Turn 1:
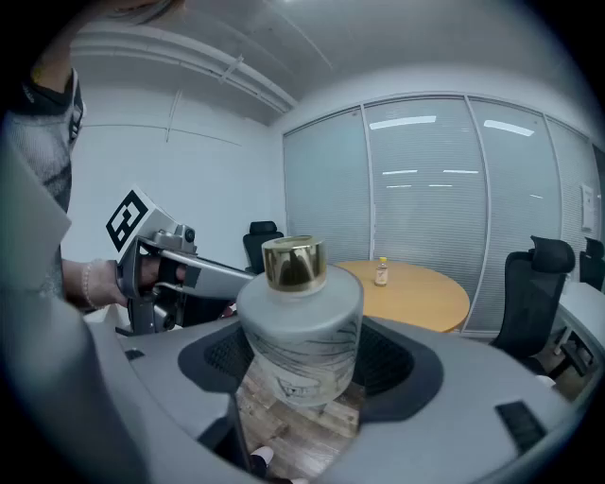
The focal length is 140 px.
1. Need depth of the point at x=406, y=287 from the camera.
From where the picture was taken, the point at x=406, y=287 is about 69.6 cm away.
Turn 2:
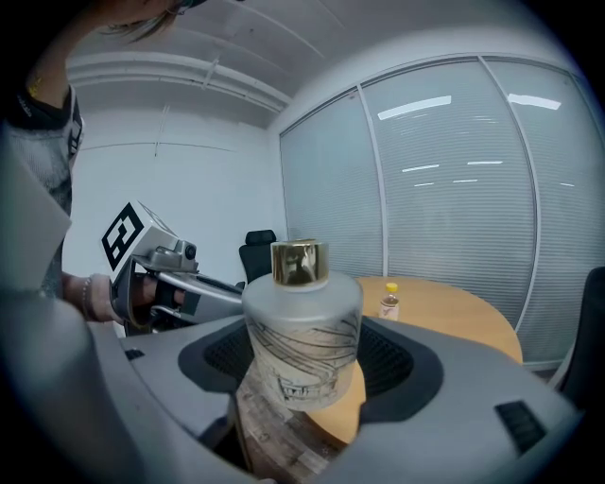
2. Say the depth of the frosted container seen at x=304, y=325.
The distance from the camera to the frosted container seen at x=304, y=325 is 5.4 cm.
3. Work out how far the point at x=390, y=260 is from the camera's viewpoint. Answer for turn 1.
The point at x=390, y=260 appears at a camera distance of 121.6 cm.
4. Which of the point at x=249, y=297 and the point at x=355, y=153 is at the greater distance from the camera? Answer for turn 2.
Depth comparison of the point at x=249, y=297 and the point at x=355, y=153: the farther is the point at x=355, y=153.
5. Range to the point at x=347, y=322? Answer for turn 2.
The camera is separated from the point at x=347, y=322 by 6.0 cm.
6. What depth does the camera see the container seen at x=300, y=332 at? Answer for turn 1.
Seen from the camera, the container seen at x=300, y=332 lies at a depth of 5.4 cm.
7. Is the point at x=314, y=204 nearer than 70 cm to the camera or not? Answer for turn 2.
nope
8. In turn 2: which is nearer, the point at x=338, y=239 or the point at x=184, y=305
For the point at x=338, y=239 versus the point at x=184, y=305, closer to the camera is the point at x=184, y=305.
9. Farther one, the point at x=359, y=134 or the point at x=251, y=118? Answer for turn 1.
Of the point at x=359, y=134 and the point at x=251, y=118, the one farther from the camera is the point at x=251, y=118.
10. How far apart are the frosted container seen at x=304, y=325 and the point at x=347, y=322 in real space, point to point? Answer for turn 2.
distance from the frosted container seen at x=304, y=325 to the point at x=347, y=322 is roughly 2.1 cm
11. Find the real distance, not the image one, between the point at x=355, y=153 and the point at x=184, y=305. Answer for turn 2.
The distance from the point at x=355, y=153 to the point at x=184, y=305 is 127.1 cm.
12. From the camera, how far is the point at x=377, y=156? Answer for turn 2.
From the lens, the point at x=377, y=156 is about 87.2 cm away.
